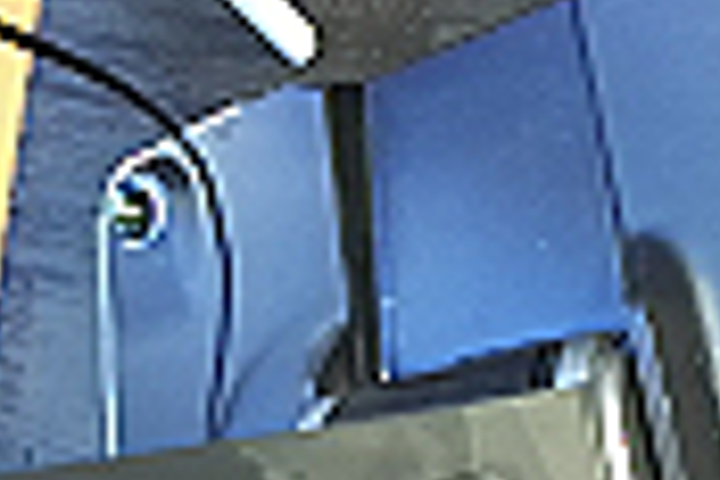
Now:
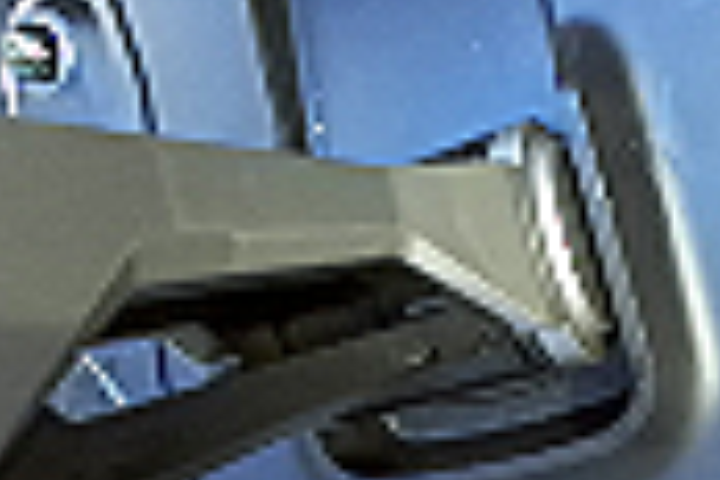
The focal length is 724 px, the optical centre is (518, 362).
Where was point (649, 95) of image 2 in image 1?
[714, 310]
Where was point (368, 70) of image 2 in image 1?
[439, 254]
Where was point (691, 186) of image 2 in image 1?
out of view
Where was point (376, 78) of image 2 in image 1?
[446, 262]
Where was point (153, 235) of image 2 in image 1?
out of view
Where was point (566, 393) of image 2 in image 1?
out of view
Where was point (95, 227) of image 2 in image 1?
out of view
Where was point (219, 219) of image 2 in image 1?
out of view
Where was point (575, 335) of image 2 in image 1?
out of view
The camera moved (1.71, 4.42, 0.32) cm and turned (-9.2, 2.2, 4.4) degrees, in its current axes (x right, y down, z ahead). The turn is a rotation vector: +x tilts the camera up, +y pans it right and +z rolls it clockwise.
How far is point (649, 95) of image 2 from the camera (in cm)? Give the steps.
Same point in image 1: (714, 310)
Lens distortion: small
Corrected for the turn = (714, 310) rotated by (9.2, -2.2, -4.4) degrees = (680, 178)
Disparity in y = 178 - 95 = 83 px
Pixels from centre = 178 - 362 = -184 px
Depth = (focal length * move down - pixels from centre * move ahead) / disparity = (724 * 4.42 - (-184) * 0.32) / 83 = (3200.08 - (-58.88)) / 83 = 3258.96 / 83 = 39.3 cm
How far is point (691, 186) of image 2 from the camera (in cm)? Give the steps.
Same point in image 1: out of view, so can't triangulate
Estimated depth: about 37.9 cm
